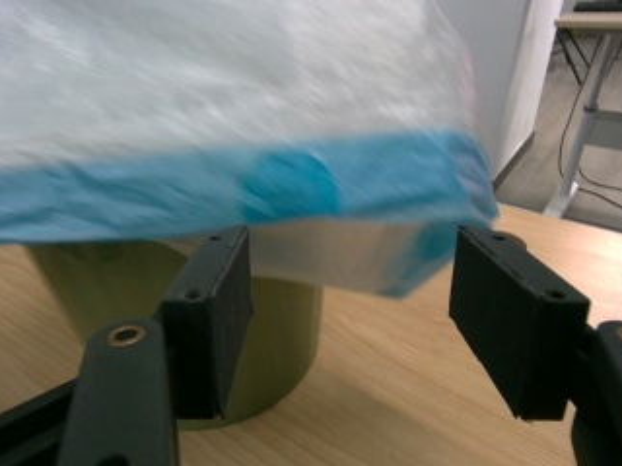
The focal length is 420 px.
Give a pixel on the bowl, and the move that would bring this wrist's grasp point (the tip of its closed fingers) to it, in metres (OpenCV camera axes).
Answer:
(90, 276), offset (-0.113, 0.014, 0.085)

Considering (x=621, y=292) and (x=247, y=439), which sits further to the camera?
(x=621, y=292)

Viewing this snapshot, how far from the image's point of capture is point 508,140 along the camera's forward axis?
1813 millimetres

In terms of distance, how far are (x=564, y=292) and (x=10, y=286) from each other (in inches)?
18.77

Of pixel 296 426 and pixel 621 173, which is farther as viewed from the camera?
pixel 621 173

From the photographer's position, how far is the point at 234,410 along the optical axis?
0.877 feet

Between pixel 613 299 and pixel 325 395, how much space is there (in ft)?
0.857

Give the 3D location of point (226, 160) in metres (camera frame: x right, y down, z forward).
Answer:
(-0.030, -0.026, 0.149)

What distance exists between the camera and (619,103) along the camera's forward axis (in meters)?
2.827

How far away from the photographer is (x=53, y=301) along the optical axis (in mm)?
386

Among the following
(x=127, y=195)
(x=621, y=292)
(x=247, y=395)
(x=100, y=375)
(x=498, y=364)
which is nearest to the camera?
(x=100, y=375)

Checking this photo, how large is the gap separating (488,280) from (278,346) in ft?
0.608

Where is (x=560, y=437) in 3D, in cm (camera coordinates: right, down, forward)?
(15.3, 12.5, 25.5)

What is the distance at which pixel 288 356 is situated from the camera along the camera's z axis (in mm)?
270

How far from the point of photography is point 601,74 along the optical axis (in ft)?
4.874

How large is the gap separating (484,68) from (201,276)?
1.785m

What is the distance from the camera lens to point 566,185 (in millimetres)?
1689

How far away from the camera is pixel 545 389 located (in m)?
0.078
